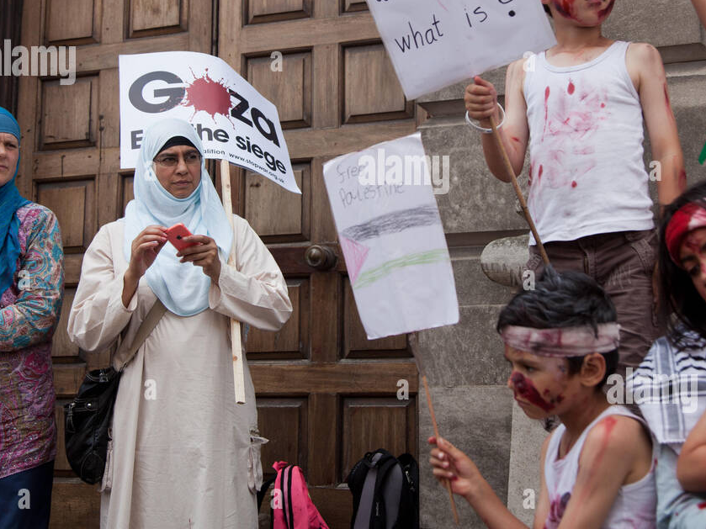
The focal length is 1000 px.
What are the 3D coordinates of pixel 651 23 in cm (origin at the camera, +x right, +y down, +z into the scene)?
(130, -104, 426)

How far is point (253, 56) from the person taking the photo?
18.2ft

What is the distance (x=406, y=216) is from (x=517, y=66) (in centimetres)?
82

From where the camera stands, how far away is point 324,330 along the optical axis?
521 centimetres

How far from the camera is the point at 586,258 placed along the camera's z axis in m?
3.05

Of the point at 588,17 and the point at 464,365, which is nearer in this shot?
the point at 588,17

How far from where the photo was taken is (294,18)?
548 centimetres

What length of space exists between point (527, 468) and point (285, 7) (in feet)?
9.62

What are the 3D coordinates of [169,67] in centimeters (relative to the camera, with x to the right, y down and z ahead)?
(-76, -82, 417)

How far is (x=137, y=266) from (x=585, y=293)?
178cm

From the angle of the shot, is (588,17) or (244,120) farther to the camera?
(244,120)

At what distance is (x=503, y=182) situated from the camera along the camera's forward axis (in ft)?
15.0

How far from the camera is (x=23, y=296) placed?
3905 mm

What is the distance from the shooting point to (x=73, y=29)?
6.03 m

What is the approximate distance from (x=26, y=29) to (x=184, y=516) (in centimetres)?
376

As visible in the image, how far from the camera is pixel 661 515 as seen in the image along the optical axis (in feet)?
7.15

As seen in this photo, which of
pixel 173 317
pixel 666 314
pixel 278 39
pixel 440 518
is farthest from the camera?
pixel 278 39

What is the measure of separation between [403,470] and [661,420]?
2.38m

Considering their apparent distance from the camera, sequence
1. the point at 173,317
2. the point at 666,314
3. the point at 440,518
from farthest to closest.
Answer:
the point at 440,518
the point at 173,317
the point at 666,314

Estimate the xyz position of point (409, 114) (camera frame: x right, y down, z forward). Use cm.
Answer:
(29, -78, 516)

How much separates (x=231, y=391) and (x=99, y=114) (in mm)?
2688

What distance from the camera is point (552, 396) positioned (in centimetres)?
236

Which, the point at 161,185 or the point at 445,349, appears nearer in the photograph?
the point at 161,185
